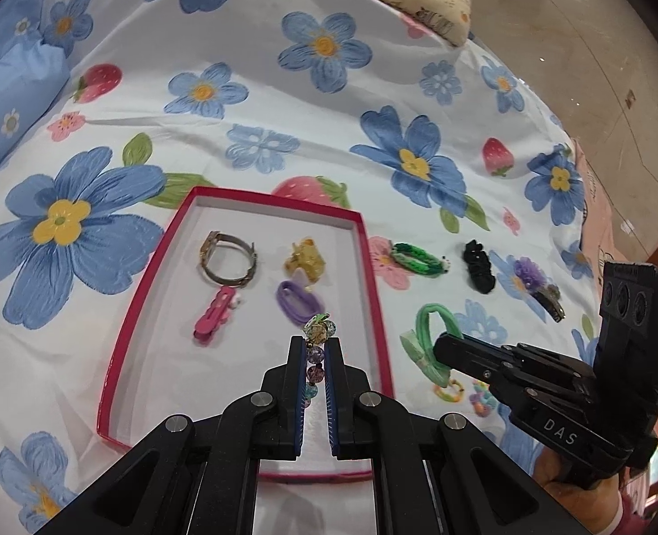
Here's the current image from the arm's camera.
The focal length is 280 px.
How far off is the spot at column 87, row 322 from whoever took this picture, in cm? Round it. 17
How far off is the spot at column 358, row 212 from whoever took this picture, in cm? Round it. 34
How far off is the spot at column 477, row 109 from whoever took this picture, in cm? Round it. 52
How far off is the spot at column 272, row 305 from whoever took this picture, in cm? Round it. 25
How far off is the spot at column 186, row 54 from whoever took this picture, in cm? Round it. 33
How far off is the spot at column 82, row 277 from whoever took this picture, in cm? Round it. 18
